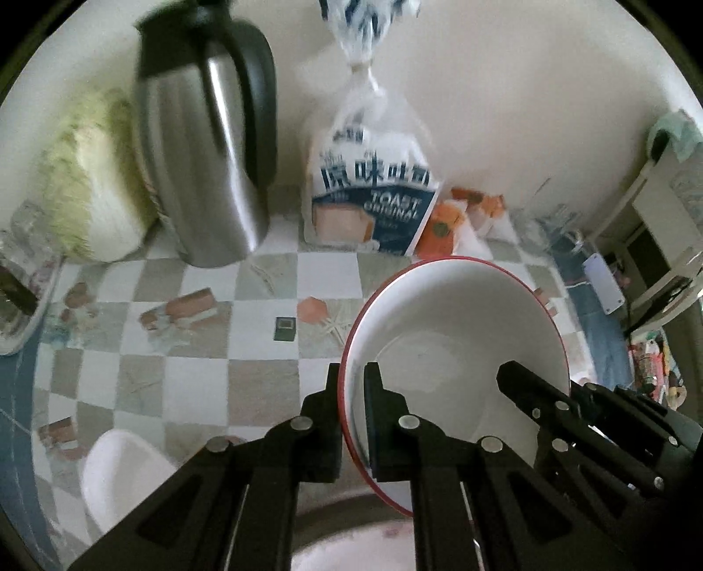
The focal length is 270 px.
The depth at the steel thermos jug at (x=206, y=149) is 168 mm.
Going straight from the point at (x=372, y=418) to the steel thermos jug at (x=206, y=149) covers 218 mm.
Between the point at (x=389, y=411) and the point at (x=415, y=348), the one closer to the camera is the point at (x=389, y=411).
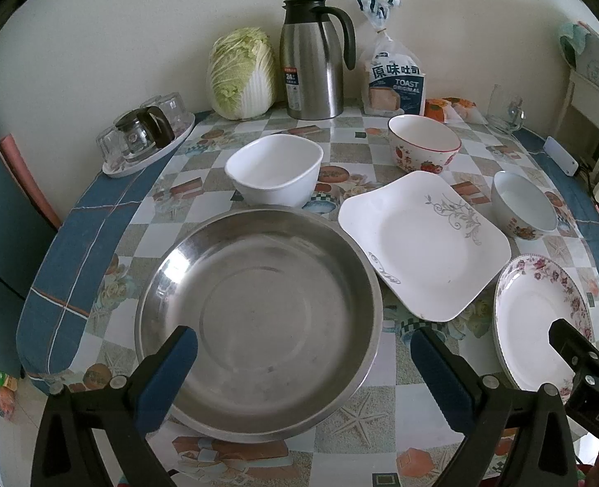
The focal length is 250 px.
The depth at the counter at (x=110, y=203) is 392 mm.
Going straight from the toast bag at (x=394, y=80) to the steel thermos jug at (x=312, y=55) covers 164 mm.
Between the white squarish bowl at (x=275, y=170) and the square white plate at (x=423, y=244), the one closer to the camera is the square white plate.
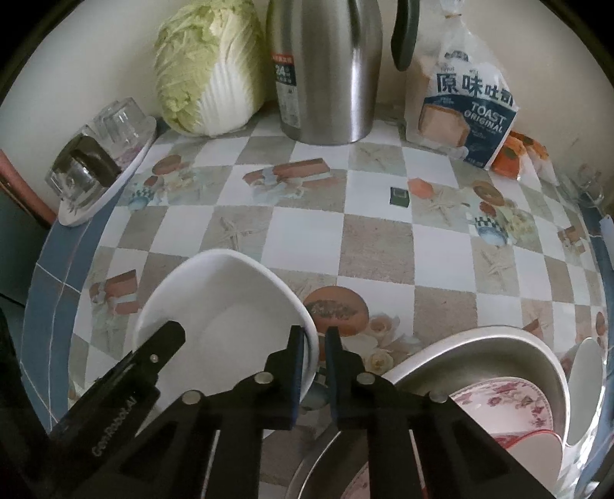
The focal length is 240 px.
The depth at the point at (x=297, y=397) is 74 mm.
Going straight from the metal basin at (x=480, y=353) to the steel thermos jug at (x=330, y=69) covers 269 mm.
Between the steel thermos jug at (x=330, y=69) and the metal basin at (x=480, y=353), the one closer to the camera is the metal basin.
